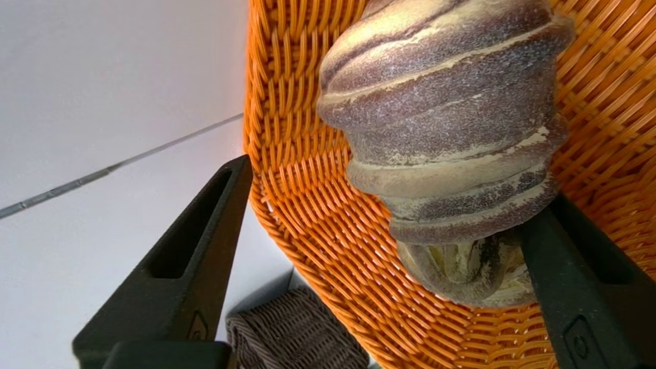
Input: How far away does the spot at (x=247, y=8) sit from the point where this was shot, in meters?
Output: 0.165 meters from the camera.
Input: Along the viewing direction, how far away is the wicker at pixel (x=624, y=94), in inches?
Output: That's 5.3 inches.
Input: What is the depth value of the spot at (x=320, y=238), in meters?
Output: I'd estimate 0.254 meters.
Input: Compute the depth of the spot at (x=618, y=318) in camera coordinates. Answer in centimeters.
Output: The camera is 6.4 centimeters from the spot at (x=618, y=318).
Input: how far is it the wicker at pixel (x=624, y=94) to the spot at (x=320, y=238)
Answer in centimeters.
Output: Around 18.4 centimeters.
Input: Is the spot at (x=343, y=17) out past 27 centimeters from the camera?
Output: No.
